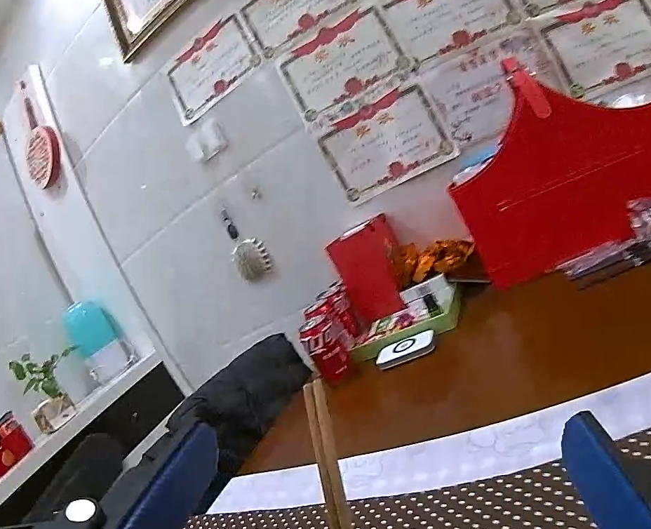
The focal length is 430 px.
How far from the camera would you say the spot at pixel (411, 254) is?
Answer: I'd say 0.913 meters.
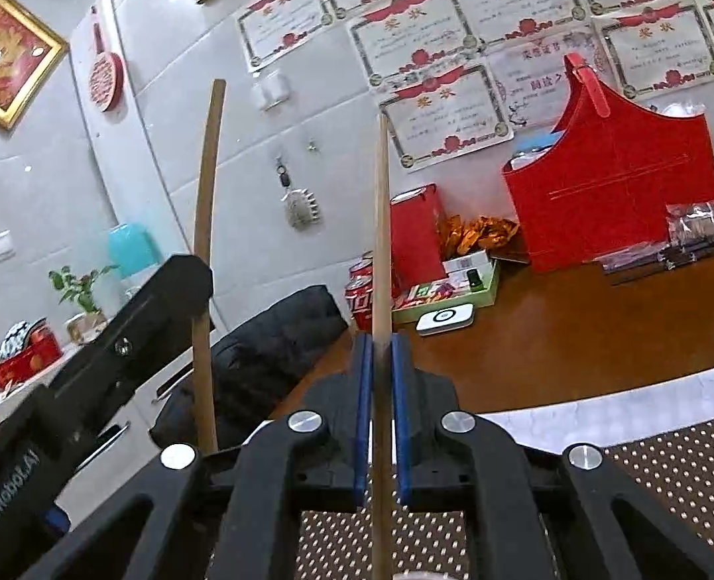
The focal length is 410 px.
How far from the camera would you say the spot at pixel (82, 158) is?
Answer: I'd say 1.296 meters.
